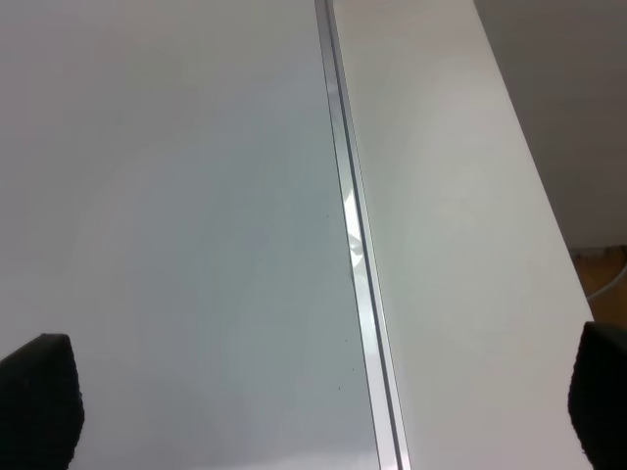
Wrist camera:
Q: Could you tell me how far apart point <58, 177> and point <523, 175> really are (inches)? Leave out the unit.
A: 16.9
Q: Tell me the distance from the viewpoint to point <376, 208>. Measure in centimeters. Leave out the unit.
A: 54.3
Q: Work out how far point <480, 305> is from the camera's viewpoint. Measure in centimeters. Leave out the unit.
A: 48.8
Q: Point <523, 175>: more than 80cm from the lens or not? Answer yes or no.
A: no
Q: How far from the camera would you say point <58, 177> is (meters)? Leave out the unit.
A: 0.520
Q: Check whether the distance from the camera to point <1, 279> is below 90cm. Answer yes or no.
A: yes
